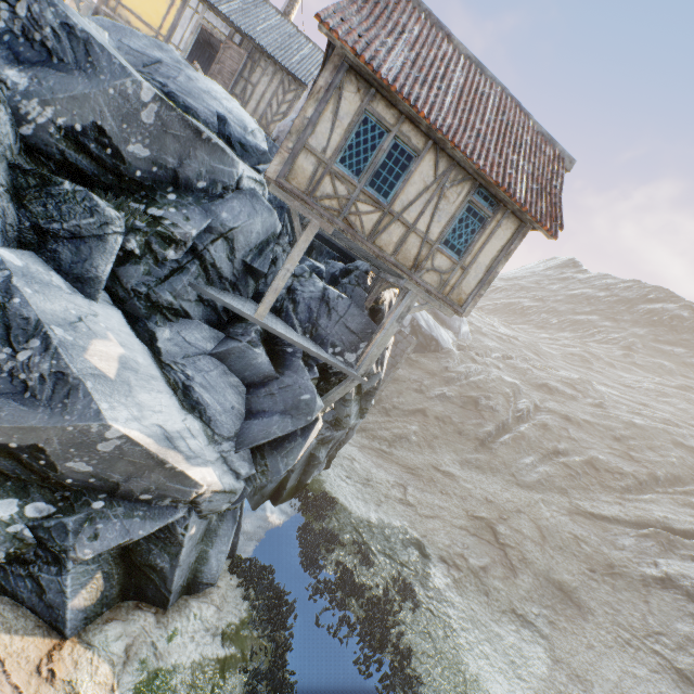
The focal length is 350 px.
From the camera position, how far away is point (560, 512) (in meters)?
21.5

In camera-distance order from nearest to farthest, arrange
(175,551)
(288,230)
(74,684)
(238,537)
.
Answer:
1. (74,684)
2. (175,551)
3. (238,537)
4. (288,230)

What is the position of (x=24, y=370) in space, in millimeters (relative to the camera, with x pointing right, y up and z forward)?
(-4634, -335, 4984)

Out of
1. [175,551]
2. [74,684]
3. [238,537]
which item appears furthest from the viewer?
[238,537]

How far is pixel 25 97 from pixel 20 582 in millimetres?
7813

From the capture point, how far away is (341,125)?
25.7 feet

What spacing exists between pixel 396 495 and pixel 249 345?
1354cm

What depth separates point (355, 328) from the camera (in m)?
10.8

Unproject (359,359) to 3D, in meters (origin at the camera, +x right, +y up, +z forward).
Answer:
(0.37, -0.37, 10.41)

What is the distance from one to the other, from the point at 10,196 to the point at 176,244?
9.13 feet

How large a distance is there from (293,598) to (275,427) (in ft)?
19.7

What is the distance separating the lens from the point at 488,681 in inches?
446

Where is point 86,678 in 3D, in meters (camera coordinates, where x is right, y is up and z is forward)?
(-4.27, -5.43, 5.69)

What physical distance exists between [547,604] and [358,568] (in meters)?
9.29

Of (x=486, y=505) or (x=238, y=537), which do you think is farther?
(x=486, y=505)

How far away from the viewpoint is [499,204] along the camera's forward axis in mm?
9031

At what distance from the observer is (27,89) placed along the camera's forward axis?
5.27 meters

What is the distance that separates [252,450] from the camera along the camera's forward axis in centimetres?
909

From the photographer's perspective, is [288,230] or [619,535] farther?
[619,535]

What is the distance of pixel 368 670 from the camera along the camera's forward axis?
9633mm

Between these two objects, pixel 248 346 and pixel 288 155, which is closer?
pixel 288 155

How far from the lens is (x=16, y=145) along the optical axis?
18.0 ft

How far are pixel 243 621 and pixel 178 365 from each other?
6.62m
